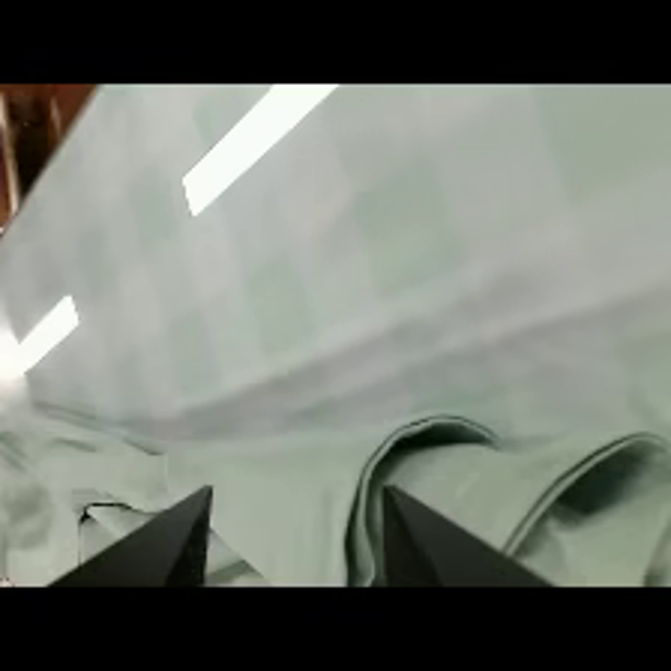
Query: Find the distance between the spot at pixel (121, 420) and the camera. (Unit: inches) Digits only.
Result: 17.1
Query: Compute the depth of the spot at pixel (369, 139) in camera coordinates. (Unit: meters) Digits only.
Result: 0.252
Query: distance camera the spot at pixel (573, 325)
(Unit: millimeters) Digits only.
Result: 203
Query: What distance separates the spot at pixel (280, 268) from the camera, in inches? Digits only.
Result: 11.8
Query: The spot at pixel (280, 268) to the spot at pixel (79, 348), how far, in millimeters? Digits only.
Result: 221
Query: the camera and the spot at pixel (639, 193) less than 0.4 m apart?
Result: yep
